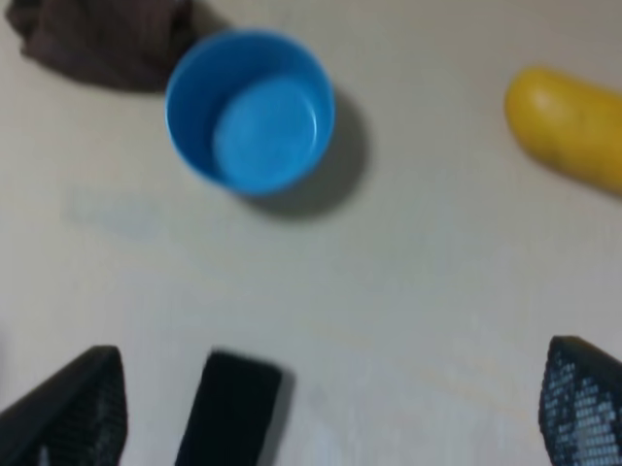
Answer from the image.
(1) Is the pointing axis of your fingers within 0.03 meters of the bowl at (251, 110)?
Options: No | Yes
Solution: No
